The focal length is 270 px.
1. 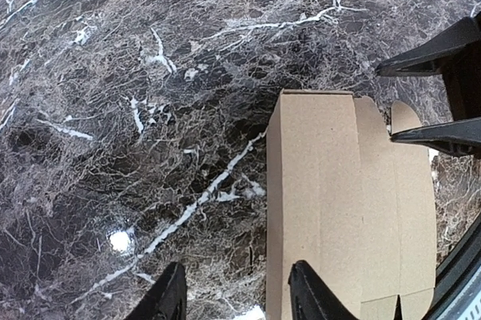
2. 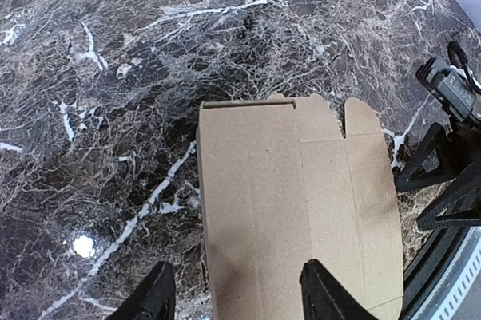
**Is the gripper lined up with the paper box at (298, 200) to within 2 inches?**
yes

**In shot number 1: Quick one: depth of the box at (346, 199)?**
About 5.9 inches from the camera.

